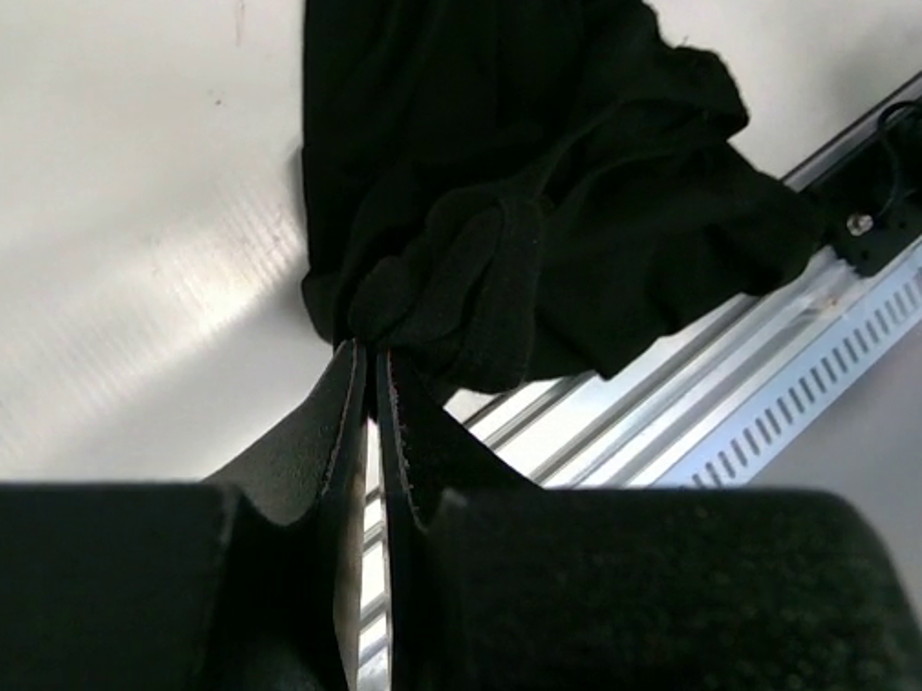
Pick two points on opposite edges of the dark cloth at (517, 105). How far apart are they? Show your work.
Actual span ≈ 23.8 cm
Opposite edges: (304, 105), (741, 105)
Span in the image = 741 − 304 = 437 px
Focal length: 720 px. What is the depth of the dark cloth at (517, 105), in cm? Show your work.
Depth = focal length × actual span ÷ span in the image = 720 × 23.8 ÷ 437 = 39.2 cm
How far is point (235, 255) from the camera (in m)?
0.344
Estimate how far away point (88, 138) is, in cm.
32.9
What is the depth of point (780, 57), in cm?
45.8
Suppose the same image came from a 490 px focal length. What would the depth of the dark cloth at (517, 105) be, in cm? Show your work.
Depth = focal length × actual span ÷ span in the image = 490 × 23.8 ÷ 437 = 26.7 cm
